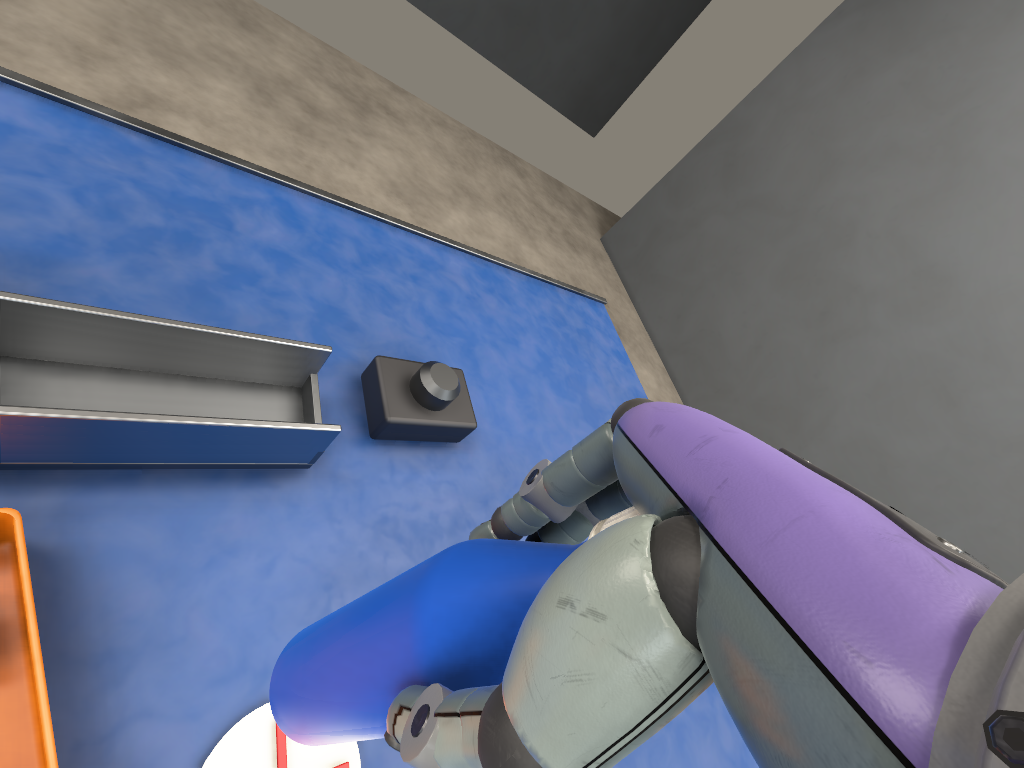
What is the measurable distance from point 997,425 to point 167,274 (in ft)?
9.45

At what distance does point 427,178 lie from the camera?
8.345 feet

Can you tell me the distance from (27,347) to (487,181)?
2.98 m

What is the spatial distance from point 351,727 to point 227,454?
0.28 m

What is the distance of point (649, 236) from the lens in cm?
342.8

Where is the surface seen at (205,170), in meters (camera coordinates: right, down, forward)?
(-0.368, -0.256, 0.559)

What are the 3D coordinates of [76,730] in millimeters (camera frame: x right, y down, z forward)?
(-257, 204, 275)

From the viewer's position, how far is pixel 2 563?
28.9cm

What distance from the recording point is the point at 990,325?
2046 millimetres

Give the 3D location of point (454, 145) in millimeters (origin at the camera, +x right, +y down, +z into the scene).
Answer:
(-369, -1532, 2990)

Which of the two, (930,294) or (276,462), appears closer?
(276,462)

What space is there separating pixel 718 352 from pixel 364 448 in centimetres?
286.3

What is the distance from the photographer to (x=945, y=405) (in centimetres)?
212.5

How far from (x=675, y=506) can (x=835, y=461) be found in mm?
2877

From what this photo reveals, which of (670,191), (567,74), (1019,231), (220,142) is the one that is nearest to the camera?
(220,142)

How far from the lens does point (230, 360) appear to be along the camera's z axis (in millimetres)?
406

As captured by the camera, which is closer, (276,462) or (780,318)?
(276,462)

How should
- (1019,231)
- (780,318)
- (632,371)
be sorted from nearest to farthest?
(632,371) < (1019,231) < (780,318)

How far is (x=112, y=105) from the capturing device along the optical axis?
4.951 ft

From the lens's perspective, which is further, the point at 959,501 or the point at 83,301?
the point at 959,501

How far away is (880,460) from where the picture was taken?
7.469ft

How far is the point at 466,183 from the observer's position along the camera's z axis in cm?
280.8

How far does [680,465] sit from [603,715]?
0.04 m
